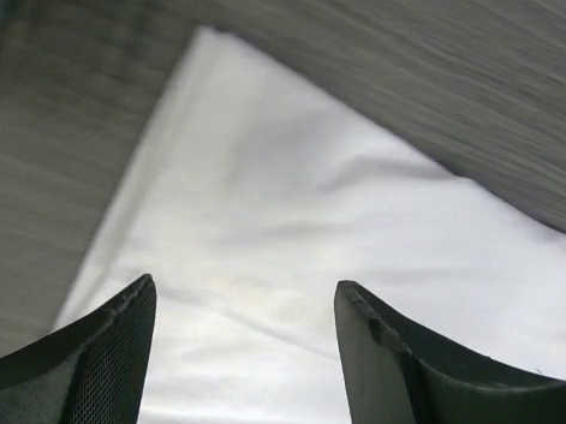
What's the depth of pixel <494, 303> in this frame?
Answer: About 267 mm.
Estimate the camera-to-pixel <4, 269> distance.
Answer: Looks like 214 mm.
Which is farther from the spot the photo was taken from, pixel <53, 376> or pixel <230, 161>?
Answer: Pixel <230, 161> lies farther out.
